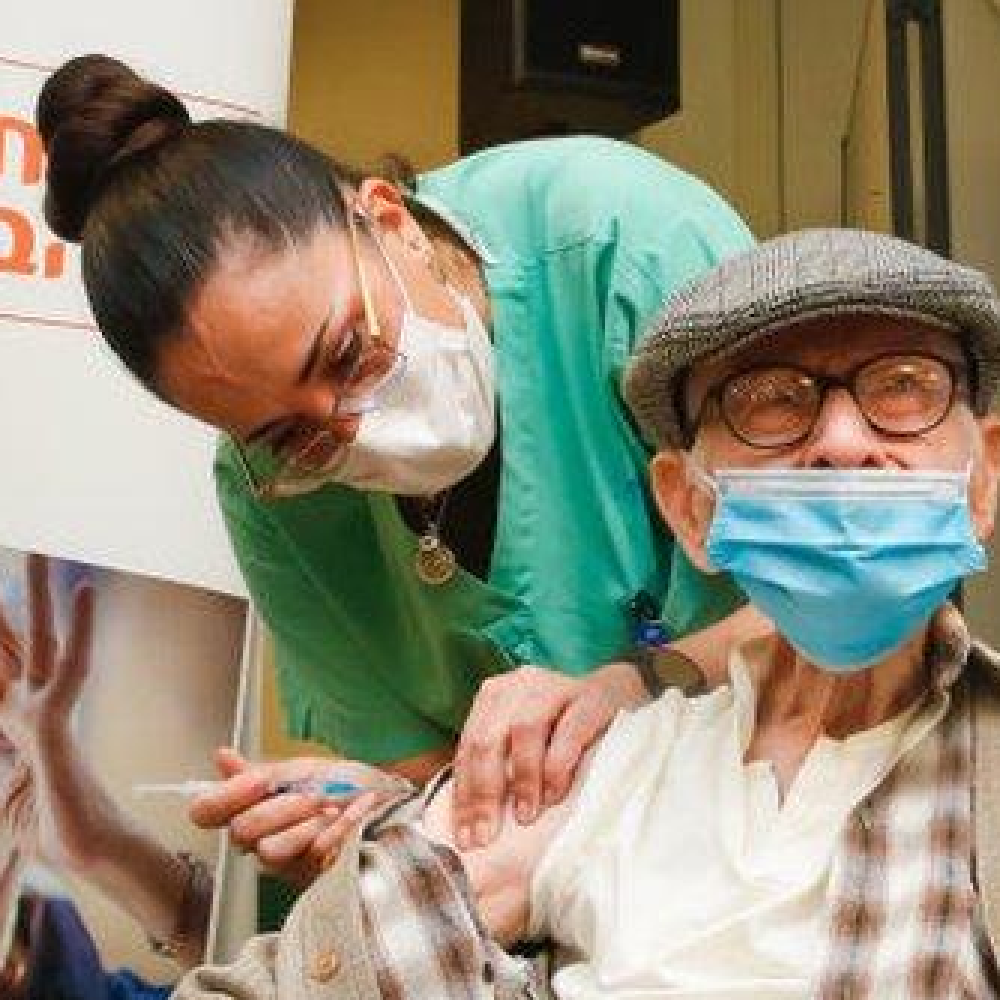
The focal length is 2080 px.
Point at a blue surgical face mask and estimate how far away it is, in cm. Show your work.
Pixel: (845, 552)
Endpoints: (711, 540), (983, 564)
Apparent span = √((983 - 711)² + (564 - 540)²) = 273 px
True span ≈ 14.7 cm
Depth = focal length × true span / apparent span = 2080 × 14.7 / 273 = 112.0 cm
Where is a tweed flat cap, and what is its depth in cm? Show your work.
Pixel: (803, 297)
Endpoints: (630, 351), (992, 282)
Apparent span = √((992 - 630)² + (351 - 282)²) = 369 px
True span ≈ 19.9 cm
Depth = focal length × true span / apparent span = 2080 × 19.9 / 369 = 112.2 cm
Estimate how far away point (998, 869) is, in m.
1.12
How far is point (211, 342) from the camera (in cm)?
129.1
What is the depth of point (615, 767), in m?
1.25
